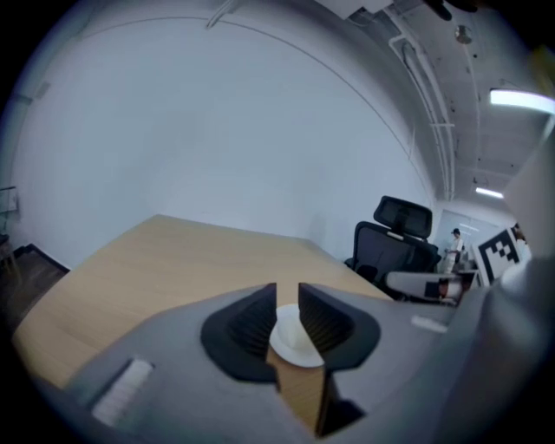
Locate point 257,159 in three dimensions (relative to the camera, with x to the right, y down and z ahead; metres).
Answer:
(-0.110, -0.307, 0.621)

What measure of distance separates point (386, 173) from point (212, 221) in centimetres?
155.8

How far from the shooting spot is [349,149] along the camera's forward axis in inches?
32.07

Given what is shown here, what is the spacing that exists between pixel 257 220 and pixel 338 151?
2.328 feet

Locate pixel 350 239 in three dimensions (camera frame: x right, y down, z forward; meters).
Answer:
(0.625, 0.168, 1.067)

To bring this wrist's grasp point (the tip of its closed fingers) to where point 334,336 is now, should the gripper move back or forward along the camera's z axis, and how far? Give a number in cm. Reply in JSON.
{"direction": "back", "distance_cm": 4.8}

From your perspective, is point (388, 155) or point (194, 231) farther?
point (388, 155)

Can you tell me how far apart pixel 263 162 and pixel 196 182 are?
0.34m

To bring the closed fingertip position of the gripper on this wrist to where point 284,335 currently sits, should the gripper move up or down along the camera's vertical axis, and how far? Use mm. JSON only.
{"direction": "down", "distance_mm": 164}

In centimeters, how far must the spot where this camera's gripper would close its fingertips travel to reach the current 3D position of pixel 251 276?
27.7

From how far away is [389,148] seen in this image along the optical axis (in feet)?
3.30

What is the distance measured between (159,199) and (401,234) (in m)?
1.18

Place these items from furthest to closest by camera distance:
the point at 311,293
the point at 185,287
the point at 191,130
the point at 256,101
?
the point at 256,101 > the point at 191,130 > the point at 185,287 > the point at 311,293

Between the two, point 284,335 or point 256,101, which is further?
point 256,101

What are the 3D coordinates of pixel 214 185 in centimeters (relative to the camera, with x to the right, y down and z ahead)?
(-31.1, -17.0, 57.5)

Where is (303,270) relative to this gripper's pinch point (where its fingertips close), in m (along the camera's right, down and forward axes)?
(0.078, 0.133, 0.354)

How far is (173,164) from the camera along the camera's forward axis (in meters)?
0.47

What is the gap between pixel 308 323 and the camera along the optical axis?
9.1 cm

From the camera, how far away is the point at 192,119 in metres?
0.45

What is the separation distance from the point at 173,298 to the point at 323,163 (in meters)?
0.92

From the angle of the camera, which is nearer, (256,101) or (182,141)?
(182,141)

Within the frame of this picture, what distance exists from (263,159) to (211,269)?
55.4 centimetres

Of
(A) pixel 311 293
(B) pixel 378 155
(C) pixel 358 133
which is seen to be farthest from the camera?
(B) pixel 378 155

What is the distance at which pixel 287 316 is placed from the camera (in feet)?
0.81

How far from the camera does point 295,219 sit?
80.0 centimetres

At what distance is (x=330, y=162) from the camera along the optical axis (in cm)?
78.6

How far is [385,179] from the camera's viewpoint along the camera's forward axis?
108.2 centimetres
